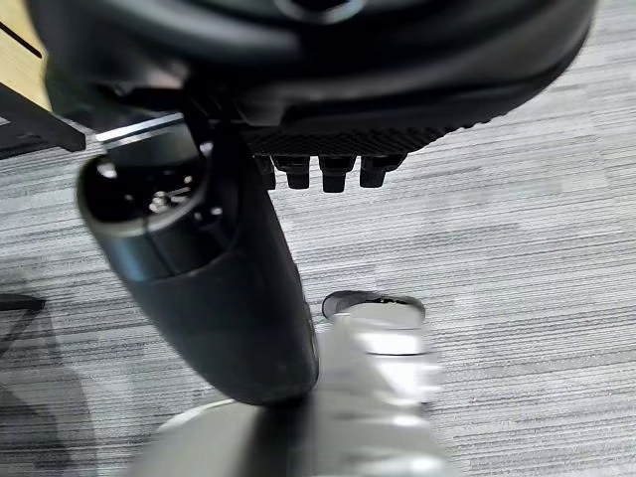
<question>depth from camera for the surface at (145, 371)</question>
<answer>60.5 centimeters</answer>
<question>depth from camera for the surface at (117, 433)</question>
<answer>59.1 centimeters</answer>
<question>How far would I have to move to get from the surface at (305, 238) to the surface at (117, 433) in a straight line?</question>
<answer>53.5 centimeters</answer>
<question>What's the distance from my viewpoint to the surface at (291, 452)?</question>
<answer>12.2 centimeters</answer>
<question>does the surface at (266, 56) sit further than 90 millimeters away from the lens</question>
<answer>No</answer>
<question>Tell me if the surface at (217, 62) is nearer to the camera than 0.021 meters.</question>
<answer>No</answer>
